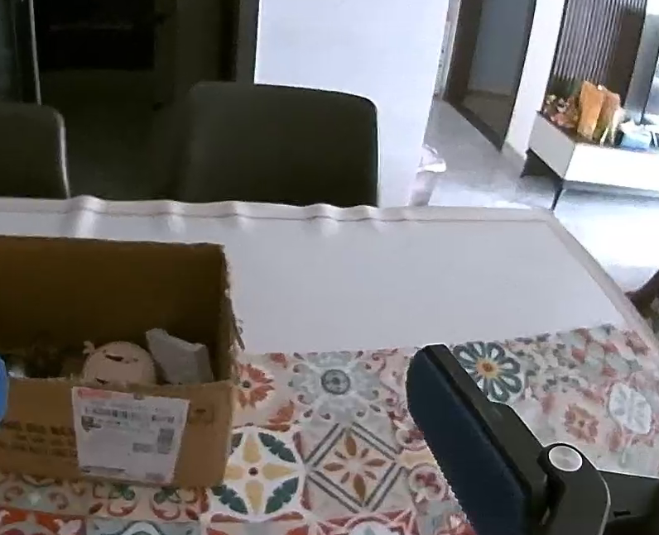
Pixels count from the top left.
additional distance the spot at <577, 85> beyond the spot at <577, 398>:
80.2 inches
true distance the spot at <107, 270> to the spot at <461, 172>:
102.6 inches
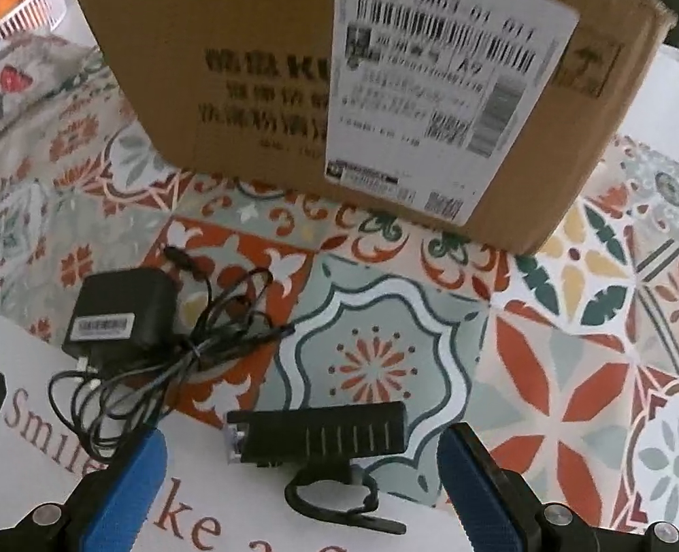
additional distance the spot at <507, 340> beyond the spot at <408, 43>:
2.6 inches
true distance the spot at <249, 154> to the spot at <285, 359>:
4.3 inches
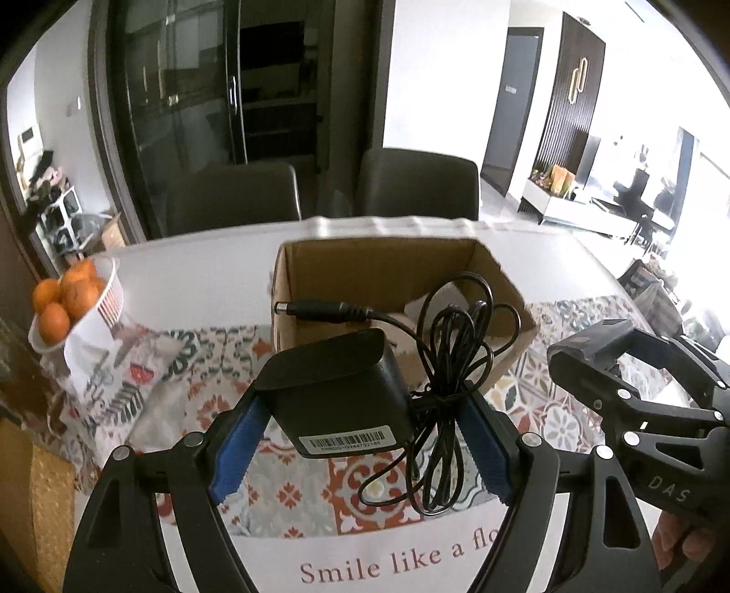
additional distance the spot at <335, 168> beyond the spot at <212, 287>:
41.9 inches
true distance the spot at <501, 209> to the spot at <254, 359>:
112.6 inches
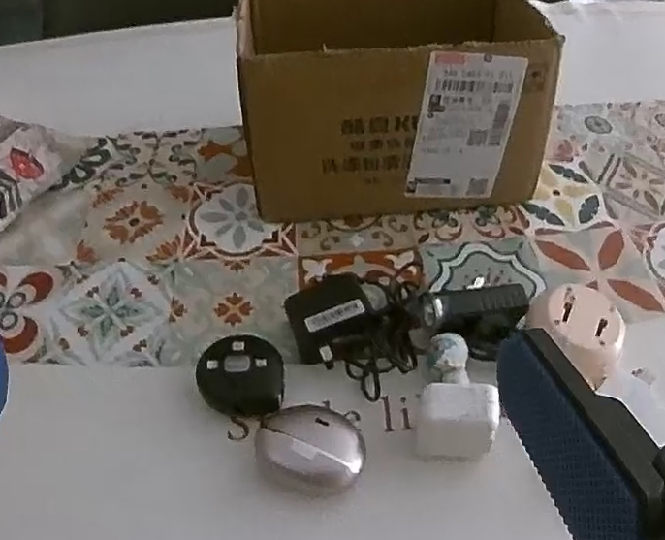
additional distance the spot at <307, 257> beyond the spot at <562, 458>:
14.6 inches
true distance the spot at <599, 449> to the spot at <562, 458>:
0.5 inches
